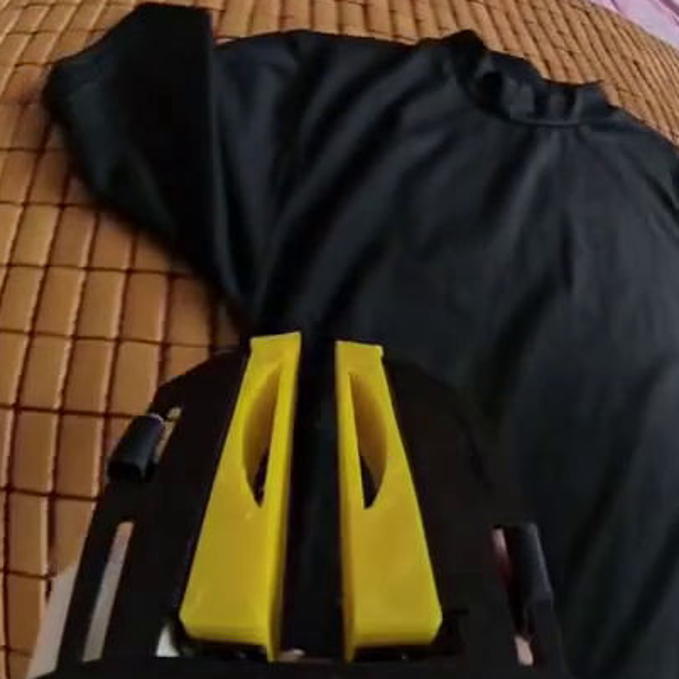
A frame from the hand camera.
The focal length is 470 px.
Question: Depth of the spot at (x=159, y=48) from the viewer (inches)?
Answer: ~11.7 in

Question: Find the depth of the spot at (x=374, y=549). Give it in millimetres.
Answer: ~71 mm

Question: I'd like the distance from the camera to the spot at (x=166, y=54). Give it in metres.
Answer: ~0.295 m

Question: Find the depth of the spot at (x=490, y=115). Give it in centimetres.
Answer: ~37.5 cm

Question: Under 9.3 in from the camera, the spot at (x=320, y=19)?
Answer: Nope

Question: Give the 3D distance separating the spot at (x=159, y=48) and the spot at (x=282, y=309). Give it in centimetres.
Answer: ~22.5 cm

